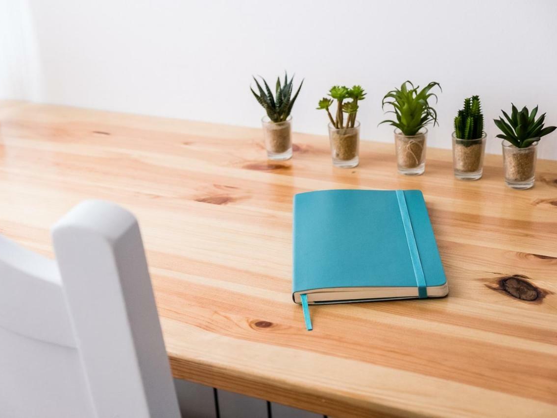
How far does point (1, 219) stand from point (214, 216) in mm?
370

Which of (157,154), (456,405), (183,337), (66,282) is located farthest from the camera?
(157,154)

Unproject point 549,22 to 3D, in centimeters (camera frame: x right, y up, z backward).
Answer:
(48, 33, -113)

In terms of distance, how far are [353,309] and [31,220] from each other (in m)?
0.59

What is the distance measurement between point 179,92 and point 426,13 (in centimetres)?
61

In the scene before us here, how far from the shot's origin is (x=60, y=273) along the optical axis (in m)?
0.43

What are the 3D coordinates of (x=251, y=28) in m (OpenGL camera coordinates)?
(-0.06, 0.39, -1.37)

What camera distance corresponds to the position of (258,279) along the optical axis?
888 millimetres

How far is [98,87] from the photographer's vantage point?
5.24ft

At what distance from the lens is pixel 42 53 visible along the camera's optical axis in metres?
1.63

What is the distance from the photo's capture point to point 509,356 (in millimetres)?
718

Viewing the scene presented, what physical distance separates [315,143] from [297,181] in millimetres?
195

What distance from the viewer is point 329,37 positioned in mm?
1307

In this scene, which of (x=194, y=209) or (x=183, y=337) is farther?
(x=194, y=209)

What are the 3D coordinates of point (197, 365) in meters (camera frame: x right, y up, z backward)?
(-0.09, -0.18, -0.74)

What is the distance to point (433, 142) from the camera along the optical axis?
1299mm

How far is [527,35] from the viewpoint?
1.15m

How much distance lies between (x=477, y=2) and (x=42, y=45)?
3.50 feet

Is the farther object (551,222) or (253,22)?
(253,22)

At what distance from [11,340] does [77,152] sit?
3.05 ft

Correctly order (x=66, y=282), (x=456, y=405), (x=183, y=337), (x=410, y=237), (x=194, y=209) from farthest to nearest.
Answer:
(x=194, y=209)
(x=410, y=237)
(x=183, y=337)
(x=456, y=405)
(x=66, y=282)

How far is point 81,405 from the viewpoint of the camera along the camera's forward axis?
527 millimetres
